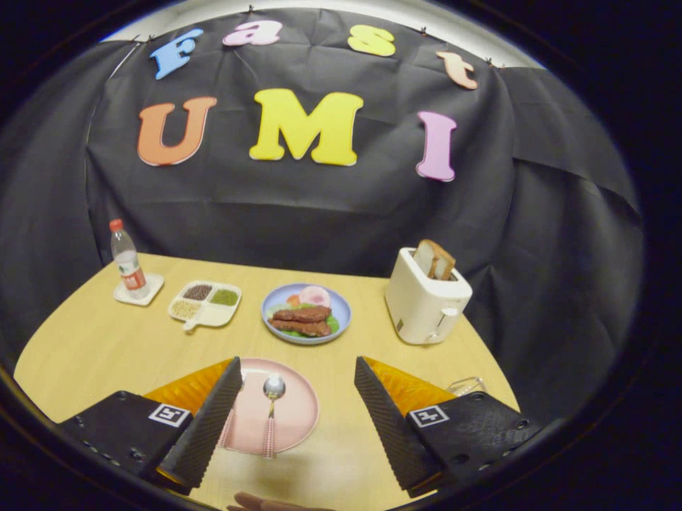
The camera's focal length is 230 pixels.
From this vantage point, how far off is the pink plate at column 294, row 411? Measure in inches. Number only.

10.5

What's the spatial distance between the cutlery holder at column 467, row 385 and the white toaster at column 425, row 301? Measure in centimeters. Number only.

24.8

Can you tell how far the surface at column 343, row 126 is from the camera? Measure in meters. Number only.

0.627

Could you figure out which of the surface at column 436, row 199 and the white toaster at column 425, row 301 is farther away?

surface at column 436, row 199

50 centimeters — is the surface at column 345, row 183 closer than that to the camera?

No

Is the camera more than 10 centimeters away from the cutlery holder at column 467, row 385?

Yes

